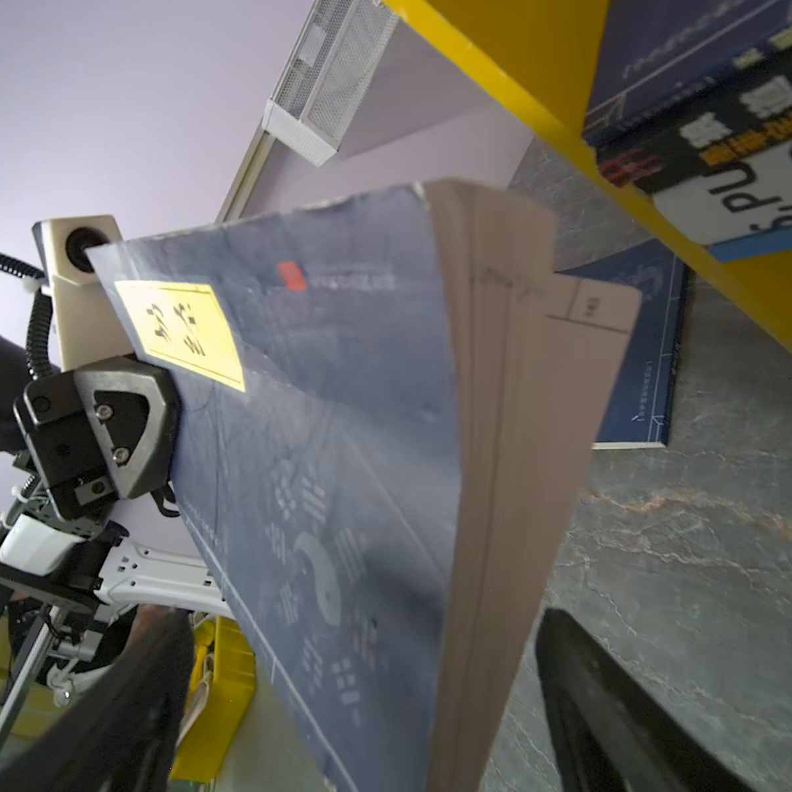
Question: To shift a digital zoom from framing the top book at pixel (381,350) to framing the dark navy book at pixel (645,268), which horizontal direction must the view pan in the image, left or right?
[A] left [B] right
Answer: [B]

Question: Suppose the dark navy book at pixel (645,268) and the top book at pixel (381,350) swapped positions. From the camera's view, which side of the top book at pixel (381,350) would the dark navy book at pixel (645,268) sit on, left or right?
[A] left [B] right
Answer: [A]

Question: Would the top book at pixel (381,350) need a longer hook than the dark navy book at pixel (645,268) to pull it in to the camera?
[A] yes [B] no
Answer: [B]

